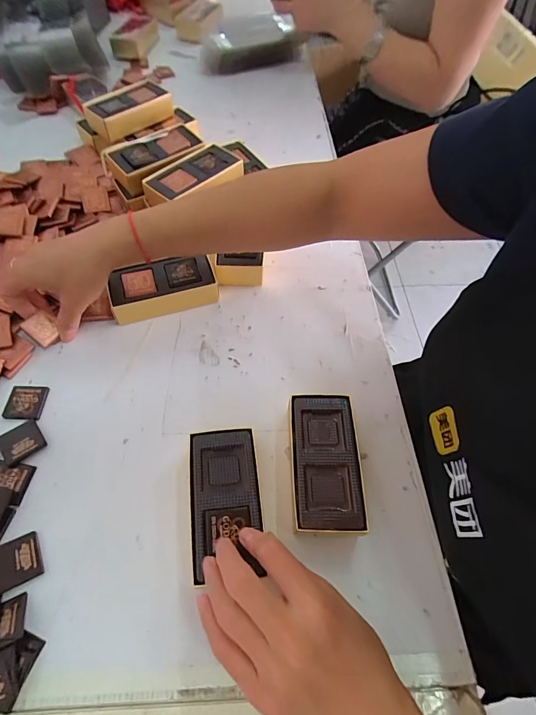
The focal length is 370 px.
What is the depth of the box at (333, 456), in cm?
31.4
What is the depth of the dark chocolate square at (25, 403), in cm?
34.9
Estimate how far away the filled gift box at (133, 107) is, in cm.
52.2
